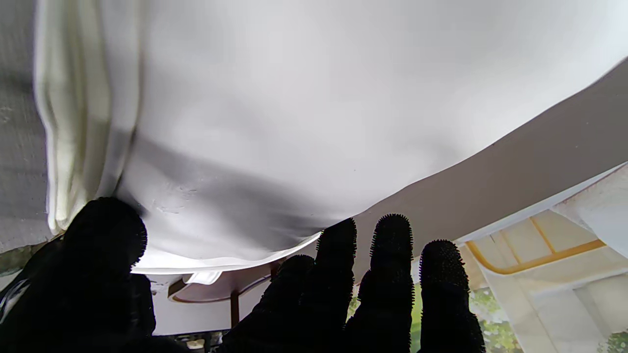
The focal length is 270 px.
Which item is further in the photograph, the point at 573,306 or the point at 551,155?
the point at 573,306

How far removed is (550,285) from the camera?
0.438 m

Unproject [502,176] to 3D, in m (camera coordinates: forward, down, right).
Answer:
(0.302, -0.012, 0.222)

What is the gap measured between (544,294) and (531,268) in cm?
4.4

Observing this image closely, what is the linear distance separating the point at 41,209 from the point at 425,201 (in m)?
0.377

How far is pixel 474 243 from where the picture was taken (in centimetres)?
52.7

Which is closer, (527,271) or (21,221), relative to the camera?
(21,221)

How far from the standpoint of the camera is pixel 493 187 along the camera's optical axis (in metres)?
0.323

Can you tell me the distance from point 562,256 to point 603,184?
0.415ft

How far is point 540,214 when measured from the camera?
0.457 m

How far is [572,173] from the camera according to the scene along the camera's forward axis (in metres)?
0.323

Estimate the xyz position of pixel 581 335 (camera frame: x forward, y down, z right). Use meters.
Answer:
(0.405, 0.228, 0.426)

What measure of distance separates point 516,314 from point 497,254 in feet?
0.335

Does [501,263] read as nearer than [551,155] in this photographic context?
No

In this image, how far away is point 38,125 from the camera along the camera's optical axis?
0.152 m

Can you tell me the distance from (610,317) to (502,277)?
0.459 ft

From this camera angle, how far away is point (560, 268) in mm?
431

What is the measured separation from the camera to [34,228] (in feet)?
0.762

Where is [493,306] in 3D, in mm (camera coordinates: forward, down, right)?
(486, 218, 342)

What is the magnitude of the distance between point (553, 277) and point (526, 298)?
0.185ft

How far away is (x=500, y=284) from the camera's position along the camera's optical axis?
48.6cm
